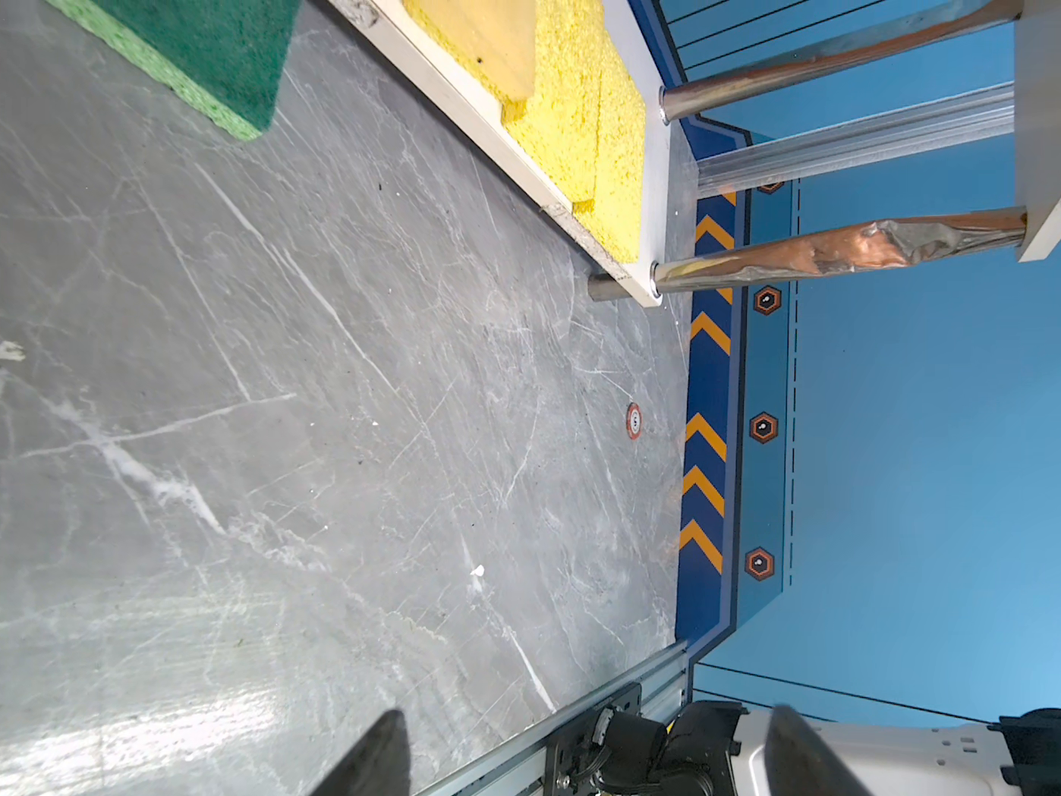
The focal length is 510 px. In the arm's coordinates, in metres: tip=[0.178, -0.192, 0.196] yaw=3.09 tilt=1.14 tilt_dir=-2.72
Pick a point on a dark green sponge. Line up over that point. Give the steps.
Dark green sponge: pixel (210, 48)
Going straight down, the gripper lands at: (101, 594)
Gap right in the picture ≈ 0.029 m
Gap up in the picture ≈ 0.185 m
Picture right, in the arm's axes = (cos(yaw), sin(yaw)) = (cos(3.09), sin(3.09)) = (-0.999, 0.052)
Picture up, in the arm's axes = (-sin(yaw), cos(yaw)) = (-0.052, -0.999)
Move = gap right * picture right + gap up * picture up = 0.029 * (-0.999, 0.052) + 0.185 * (-0.052, -0.999) = (-0.039, -0.183) m
Target = tip + move = (0.178, -0.192) + (-0.039, -0.183) = (0.139, -0.375) m
Distance to move = sqrt((-0.039)^2 + (-0.183)^2) = 0.187 m
Lined up before moving (within 0.02 m)? 0.187 >= 0.02, so no
